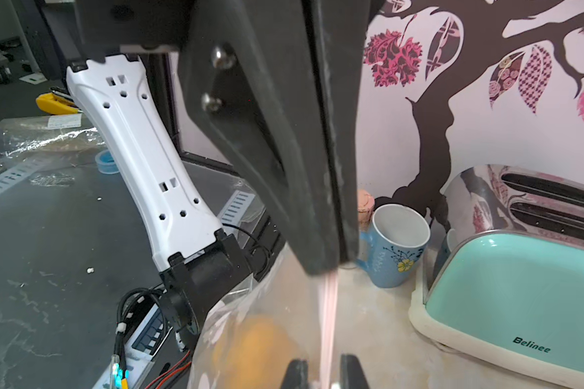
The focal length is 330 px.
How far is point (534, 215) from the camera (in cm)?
38.5
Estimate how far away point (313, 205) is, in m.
0.088
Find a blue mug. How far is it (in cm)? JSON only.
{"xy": [401, 222], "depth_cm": 49.6}
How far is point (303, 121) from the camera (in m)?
0.086
